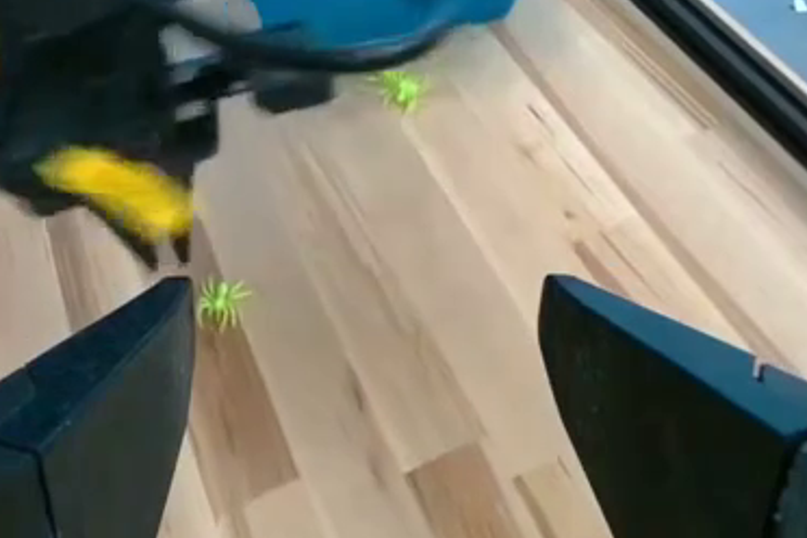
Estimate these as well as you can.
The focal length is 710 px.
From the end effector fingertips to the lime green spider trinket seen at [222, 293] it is 29 centimeters.
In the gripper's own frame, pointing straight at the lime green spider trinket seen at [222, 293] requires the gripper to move down.
